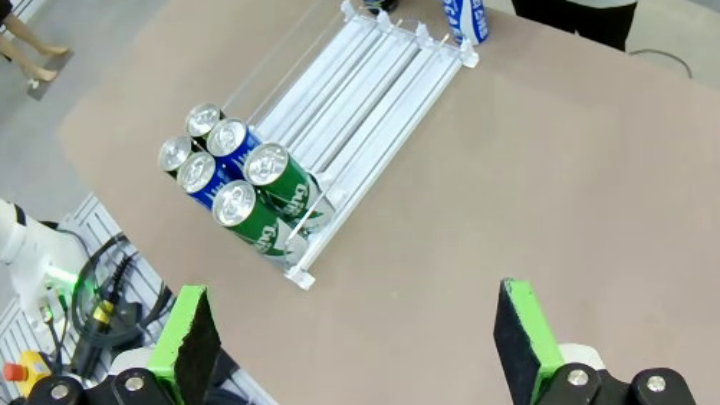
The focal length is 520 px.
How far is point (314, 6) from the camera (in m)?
0.88
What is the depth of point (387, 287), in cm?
57.0
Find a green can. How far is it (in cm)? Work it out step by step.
Location: (278, 177)
Endpoints: (271, 204), (306, 171)
Size in pixels = sqrt((306 - 271)**2 + (204 - 171)**2) = 48 px
Actual size ~ 5.1 cm
Distance = focal length * actual size / size in pixels = 520 * 5.1 / 48 = 55.2 cm
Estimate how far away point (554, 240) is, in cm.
53.5
